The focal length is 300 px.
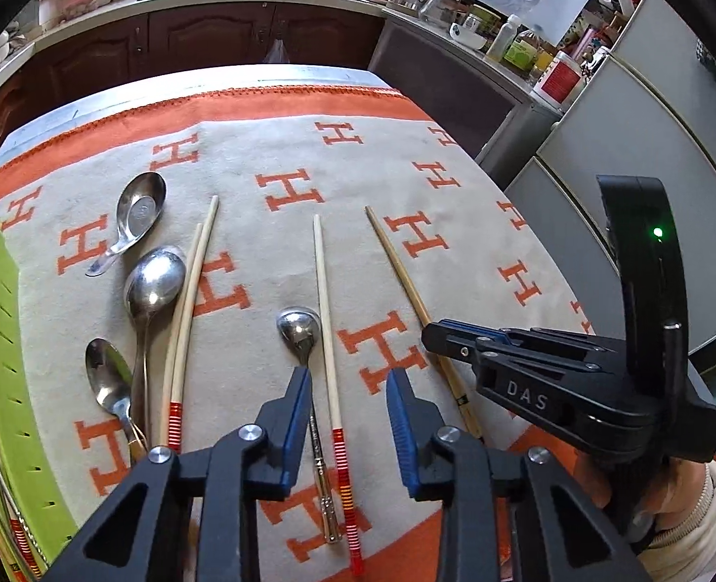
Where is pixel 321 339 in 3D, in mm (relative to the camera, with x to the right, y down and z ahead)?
(-22, 29, 180)

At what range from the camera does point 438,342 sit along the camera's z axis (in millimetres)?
182

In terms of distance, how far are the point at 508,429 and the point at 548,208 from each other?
0.564m

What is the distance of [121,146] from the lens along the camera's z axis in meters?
0.205

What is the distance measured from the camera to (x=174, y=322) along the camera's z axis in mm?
150

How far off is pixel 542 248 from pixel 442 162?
163mm

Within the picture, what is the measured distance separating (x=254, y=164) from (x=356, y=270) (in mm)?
133

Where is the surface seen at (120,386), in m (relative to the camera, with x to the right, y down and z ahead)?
(-0.126, 0.050, 0.119)

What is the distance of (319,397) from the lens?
16.2 centimetres

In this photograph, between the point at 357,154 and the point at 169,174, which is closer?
the point at 169,174

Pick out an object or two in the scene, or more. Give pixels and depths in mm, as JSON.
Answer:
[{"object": "short-handled soup spoon", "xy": [139, 210], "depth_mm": 178}, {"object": "pale chopstick", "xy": [326, 331], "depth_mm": 182}, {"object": "cloth", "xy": [445, 198], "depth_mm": 300}, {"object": "large spoon", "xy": [153, 282], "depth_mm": 150}, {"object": "smaller spoon", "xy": [106, 373], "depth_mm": 118}, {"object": "small spoon", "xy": [299, 329], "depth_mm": 176}]

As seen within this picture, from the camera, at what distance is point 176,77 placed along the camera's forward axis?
0.302 m

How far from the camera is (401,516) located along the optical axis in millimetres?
138

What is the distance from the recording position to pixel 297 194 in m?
0.235

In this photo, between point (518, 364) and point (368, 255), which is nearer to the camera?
point (518, 364)

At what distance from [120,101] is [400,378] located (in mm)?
455

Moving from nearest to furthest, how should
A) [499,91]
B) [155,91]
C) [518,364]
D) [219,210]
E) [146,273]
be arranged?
[518,364]
[146,273]
[219,210]
[155,91]
[499,91]

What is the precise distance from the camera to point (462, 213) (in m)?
0.296
